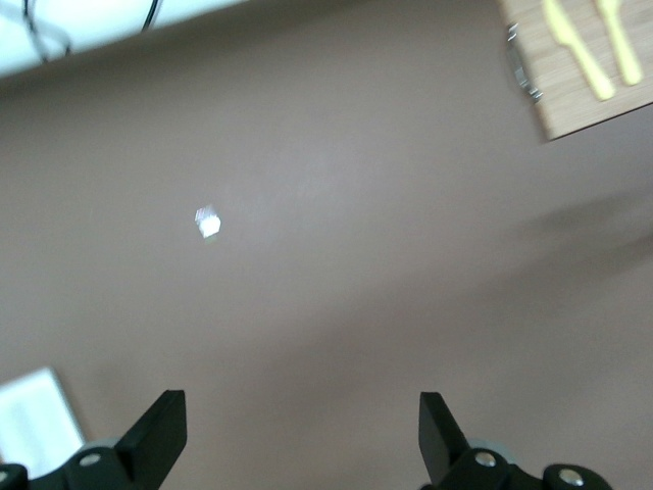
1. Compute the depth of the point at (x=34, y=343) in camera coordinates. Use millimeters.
It's roughly 549 millimeters from the lens.
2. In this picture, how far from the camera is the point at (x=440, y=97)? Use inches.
About 22.4 inches.
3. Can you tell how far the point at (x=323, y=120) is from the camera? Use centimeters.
The camera is 56.1 centimeters from the point at (x=323, y=120).
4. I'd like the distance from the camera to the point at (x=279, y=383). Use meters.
About 0.567 meters from the camera.
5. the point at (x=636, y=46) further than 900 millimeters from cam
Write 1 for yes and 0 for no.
0
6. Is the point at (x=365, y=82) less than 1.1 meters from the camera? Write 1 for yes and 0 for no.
1
